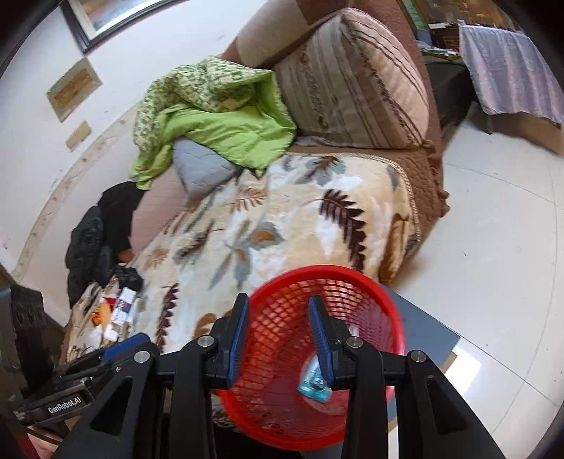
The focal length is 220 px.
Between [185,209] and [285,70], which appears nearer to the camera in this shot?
[285,70]

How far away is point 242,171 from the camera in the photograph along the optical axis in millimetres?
709

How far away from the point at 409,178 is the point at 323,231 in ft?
0.703

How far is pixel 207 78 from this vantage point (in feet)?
2.230

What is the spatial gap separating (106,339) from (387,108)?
31.49 inches

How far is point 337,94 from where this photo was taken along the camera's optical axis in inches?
15.69

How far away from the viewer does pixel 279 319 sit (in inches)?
11.19

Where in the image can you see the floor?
[494,230]

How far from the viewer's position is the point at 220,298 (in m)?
0.326

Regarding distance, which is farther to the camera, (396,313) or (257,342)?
(257,342)

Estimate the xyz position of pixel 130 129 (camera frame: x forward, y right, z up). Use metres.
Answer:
(0.842, -0.790, 0.613)

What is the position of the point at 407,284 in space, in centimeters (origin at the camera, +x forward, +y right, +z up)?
(60.7, 42.2, -13.0)

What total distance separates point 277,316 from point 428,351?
251 mm

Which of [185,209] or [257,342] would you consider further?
[185,209]

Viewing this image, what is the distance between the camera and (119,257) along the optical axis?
79.2cm

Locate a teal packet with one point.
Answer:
[313, 382]

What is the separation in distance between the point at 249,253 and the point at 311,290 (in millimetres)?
131

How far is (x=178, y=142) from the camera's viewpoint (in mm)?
757

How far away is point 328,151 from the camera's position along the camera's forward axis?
50.4 cm
